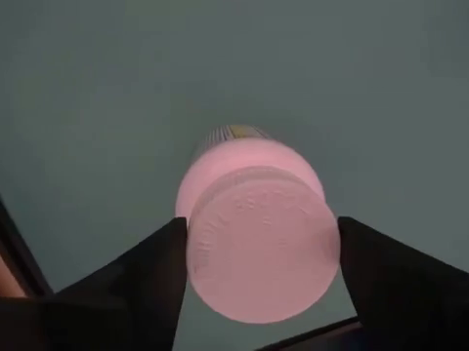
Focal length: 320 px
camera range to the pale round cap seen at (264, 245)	9.4 cm
